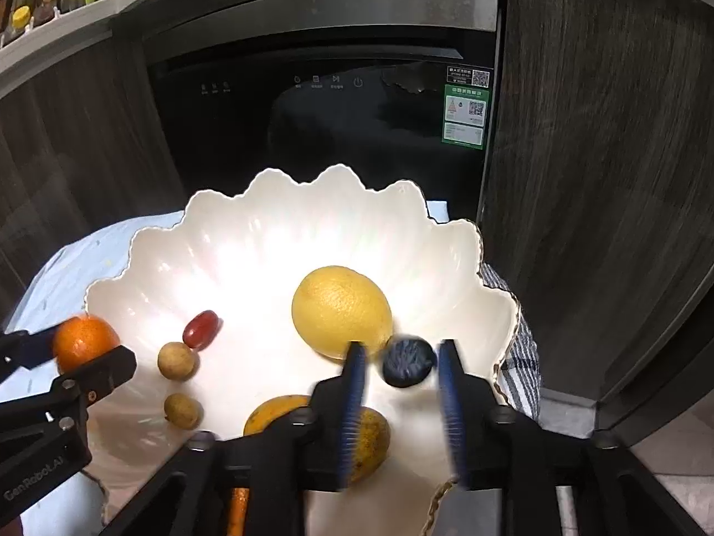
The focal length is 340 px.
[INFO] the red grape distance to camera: 212 mm
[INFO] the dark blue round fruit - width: 19 mm
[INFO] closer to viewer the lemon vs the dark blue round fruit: the dark blue round fruit
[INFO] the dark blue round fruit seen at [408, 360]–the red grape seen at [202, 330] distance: 173 mm
